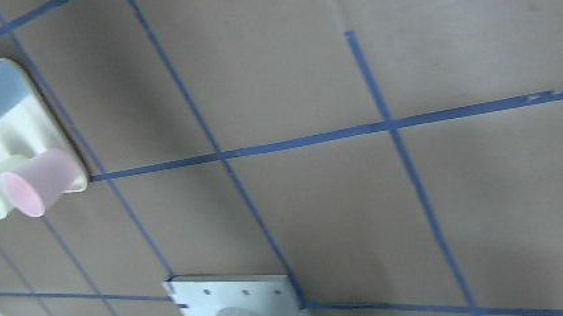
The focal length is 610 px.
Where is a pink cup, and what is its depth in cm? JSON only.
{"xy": [35, 184], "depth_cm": 84.2}
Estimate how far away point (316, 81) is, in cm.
61.6
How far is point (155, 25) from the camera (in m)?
0.68
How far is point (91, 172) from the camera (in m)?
0.91
